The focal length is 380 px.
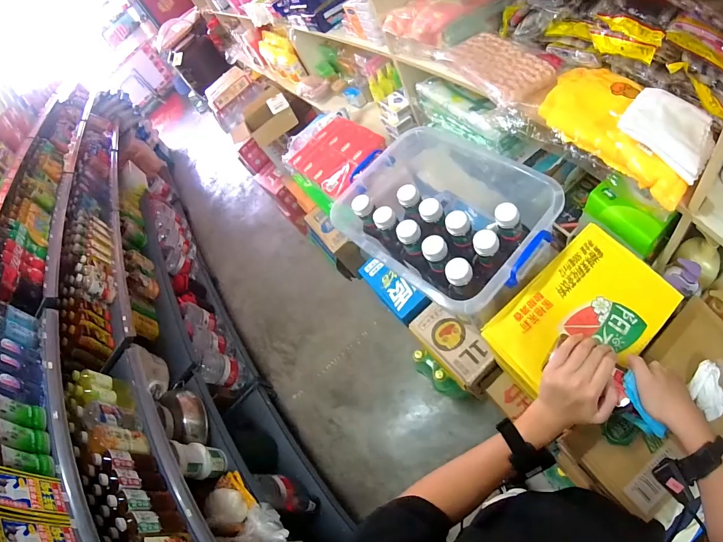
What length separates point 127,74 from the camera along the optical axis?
3538 mm

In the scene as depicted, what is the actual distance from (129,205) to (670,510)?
2.58 meters

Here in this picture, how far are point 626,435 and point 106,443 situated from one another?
43.43 inches

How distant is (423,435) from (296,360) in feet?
2.34

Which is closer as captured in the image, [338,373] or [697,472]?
[697,472]

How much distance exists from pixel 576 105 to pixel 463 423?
1252mm

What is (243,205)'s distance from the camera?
2.45 m

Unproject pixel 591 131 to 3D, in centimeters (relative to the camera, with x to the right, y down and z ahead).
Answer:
(35.9, -22.8, 49.3)

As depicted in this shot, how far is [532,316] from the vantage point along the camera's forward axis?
0.52 m

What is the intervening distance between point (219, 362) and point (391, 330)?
2.589 feet

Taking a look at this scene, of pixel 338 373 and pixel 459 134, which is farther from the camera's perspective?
pixel 338 373

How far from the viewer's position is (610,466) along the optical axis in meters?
0.42

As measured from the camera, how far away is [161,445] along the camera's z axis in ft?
2.86

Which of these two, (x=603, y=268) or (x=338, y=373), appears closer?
(x=603, y=268)

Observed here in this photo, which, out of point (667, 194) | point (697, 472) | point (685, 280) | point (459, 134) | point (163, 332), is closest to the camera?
point (697, 472)

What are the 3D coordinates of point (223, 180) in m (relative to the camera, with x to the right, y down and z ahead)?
(-1.037, -0.661, 2.617)

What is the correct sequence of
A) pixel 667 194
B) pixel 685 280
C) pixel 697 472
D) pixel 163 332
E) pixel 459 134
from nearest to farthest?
pixel 697 472 → pixel 667 194 → pixel 685 280 → pixel 459 134 → pixel 163 332

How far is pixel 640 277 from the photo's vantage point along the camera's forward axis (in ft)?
1.51

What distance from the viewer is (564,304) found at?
503mm

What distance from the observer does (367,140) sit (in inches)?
42.64

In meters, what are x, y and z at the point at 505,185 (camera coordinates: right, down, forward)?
(0.329, -0.201, 0.819)

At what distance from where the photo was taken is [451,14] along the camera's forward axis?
0.67 meters

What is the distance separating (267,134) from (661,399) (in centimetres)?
172.0
